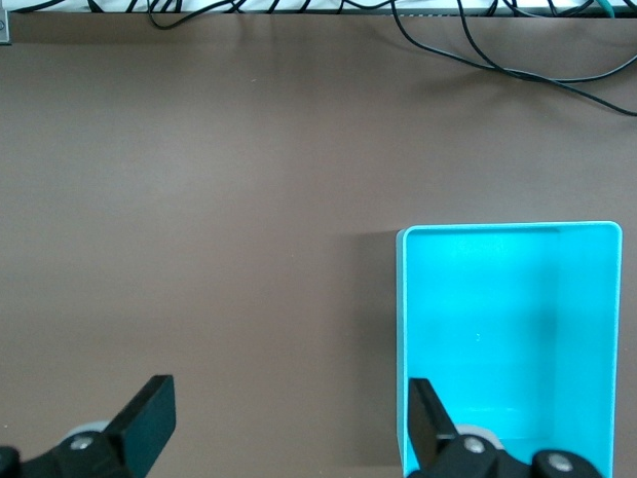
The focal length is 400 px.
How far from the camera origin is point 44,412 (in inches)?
22.12

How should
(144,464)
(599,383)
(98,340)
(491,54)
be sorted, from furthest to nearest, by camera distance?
(98,340) > (491,54) > (599,383) > (144,464)

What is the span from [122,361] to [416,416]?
0.535m

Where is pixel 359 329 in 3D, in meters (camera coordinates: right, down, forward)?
(0.056, 0.125, 0.546)

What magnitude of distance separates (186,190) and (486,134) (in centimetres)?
41.0

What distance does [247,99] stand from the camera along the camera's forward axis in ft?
1.742

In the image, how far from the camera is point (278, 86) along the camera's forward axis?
52.9 centimetres

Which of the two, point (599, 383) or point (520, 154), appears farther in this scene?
point (520, 154)

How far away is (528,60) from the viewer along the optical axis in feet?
1.703

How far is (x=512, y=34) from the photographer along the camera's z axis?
1.698ft

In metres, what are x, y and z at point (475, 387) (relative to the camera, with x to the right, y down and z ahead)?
(0.218, 0.206, 0.547)

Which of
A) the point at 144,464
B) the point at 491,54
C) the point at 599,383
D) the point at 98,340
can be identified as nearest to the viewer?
the point at 144,464

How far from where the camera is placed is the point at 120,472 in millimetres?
89

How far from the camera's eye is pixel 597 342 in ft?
1.515

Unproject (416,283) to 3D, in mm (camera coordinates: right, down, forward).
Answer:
(133, 60, 540)

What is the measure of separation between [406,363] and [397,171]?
24.7 centimetres

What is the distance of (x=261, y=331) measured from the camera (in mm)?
548

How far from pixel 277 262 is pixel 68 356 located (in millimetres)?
327

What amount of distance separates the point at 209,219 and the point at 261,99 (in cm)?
17.6

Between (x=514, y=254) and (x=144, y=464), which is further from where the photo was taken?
(x=514, y=254)

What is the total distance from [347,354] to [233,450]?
0.706 ft

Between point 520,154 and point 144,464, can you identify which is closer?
point 144,464

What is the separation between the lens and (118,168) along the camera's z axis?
540 mm
